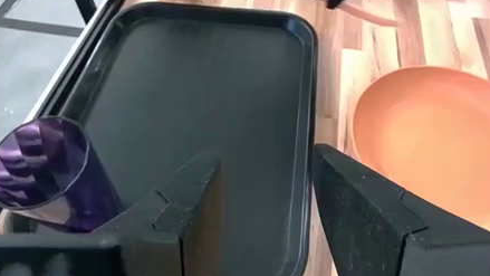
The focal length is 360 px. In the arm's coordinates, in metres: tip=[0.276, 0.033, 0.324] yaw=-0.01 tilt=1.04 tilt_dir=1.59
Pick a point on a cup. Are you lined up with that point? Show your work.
Cup: at (47, 181)
Where the gripper would land if lowered straight down: below the image
Error right in the image ~ -0.218 m
Error up in the image ~ 0.113 m
Image right, in the arm's axes = (cos(yaw), sin(yaw)) = (cos(-0.01), sin(-0.01)) = (1.000, -0.010)
Image up, in the arm's axes = (-sin(yaw), cos(yaw)) = (0.010, 1.000)
Move = error right * image right + error up * image up = -0.218 * (1.000, -0.010) + 0.113 * (0.010, 1.000) = (-0.217, 0.115) m
Target = tip + move = (0.276, 0.033) + (-0.217, 0.115) = (0.059, 0.148) m
Length of the move = sqrt((-0.217)**2 + 0.115**2) = 0.246 m
Lined up (within 0.02 m)? 0.246 >= 0.02, so no
